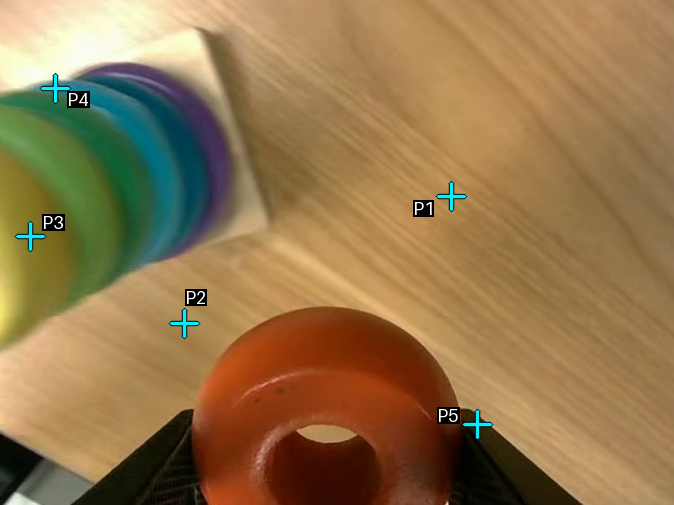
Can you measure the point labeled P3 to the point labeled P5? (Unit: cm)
9.1
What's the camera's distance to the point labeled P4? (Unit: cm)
14.0
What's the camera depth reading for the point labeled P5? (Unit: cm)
8.4
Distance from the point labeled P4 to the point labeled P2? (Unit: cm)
13.9
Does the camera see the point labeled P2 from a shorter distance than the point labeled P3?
no
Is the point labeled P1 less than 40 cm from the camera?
yes
